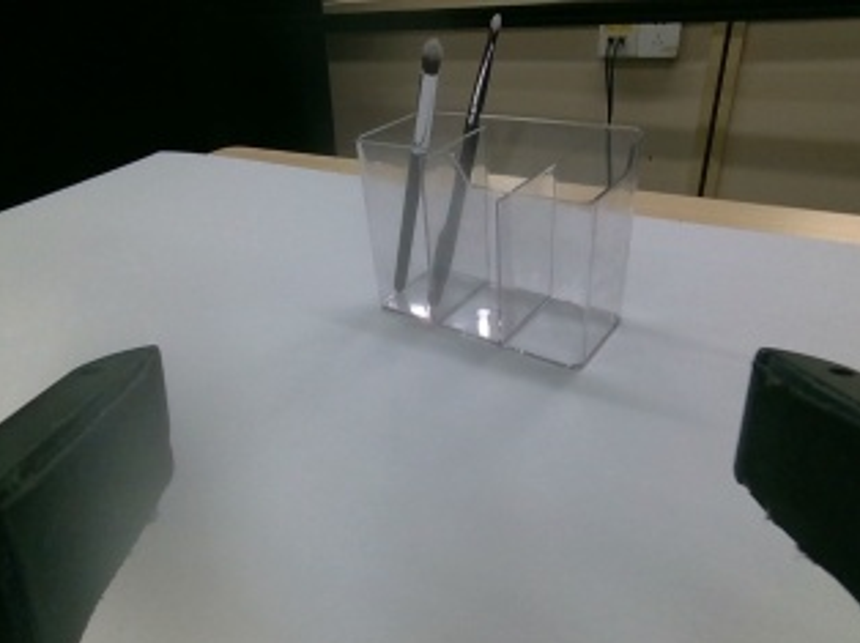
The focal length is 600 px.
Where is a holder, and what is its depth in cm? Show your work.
Location: (505, 239)
Opposite edges: (357, 155), (628, 251)
Size in pixels = sqrt((628 - 357)^2 + (251 - 155)^2) = 288 px
Physical size: about 14.1 cm
Depth = focal length * physical size / size in pixels = 600 * 14.1 / 288 = 29.4 cm
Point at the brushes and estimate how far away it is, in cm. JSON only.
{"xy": [414, 181], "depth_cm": 28.8}
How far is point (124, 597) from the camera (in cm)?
20.7
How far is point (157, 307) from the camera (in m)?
0.384
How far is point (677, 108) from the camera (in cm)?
137.0
